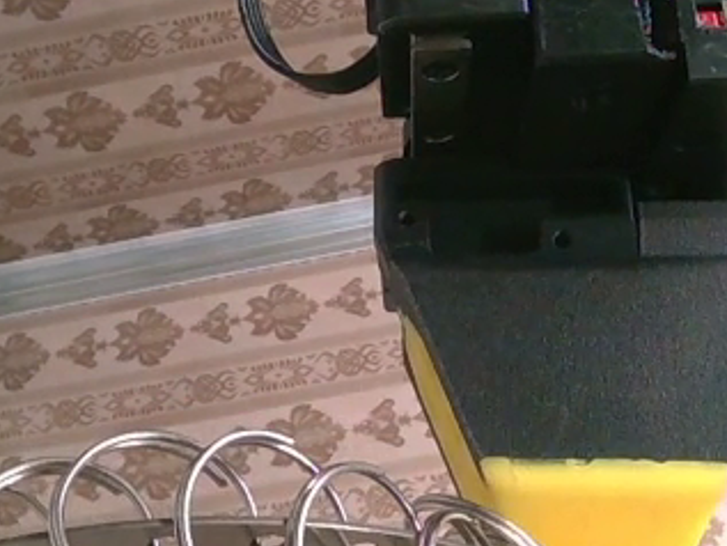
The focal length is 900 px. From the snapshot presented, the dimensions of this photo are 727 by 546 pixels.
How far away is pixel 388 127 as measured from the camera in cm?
85.5

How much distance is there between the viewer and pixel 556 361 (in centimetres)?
14.2

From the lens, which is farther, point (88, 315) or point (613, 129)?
point (88, 315)

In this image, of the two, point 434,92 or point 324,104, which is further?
point 324,104

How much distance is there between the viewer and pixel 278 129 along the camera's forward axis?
2.718ft

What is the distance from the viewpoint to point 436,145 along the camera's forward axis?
0.519 feet

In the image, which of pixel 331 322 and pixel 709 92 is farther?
pixel 331 322

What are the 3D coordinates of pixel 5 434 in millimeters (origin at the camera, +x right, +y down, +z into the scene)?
(-336, 152, 805)

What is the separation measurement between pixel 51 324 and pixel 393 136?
39.0 centimetres

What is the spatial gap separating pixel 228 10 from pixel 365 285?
0.308 meters

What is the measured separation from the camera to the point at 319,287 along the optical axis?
0.898m

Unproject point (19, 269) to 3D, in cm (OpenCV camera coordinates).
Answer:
(-35.3, -0.4, 88.3)

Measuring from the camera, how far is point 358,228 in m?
0.915

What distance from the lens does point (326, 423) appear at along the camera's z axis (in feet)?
2.647

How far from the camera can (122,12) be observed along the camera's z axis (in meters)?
0.699

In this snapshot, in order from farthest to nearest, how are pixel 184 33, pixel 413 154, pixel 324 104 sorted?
pixel 324 104
pixel 184 33
pixel 413 154

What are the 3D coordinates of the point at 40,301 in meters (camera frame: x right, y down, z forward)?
(-0.334, 0.029, 0.892)

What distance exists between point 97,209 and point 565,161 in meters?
0.761

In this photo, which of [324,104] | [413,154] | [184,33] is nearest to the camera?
[413,154]

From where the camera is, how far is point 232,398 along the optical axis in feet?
2.705

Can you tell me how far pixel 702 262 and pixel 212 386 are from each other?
72.0cm

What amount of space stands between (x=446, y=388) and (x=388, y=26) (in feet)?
0.183
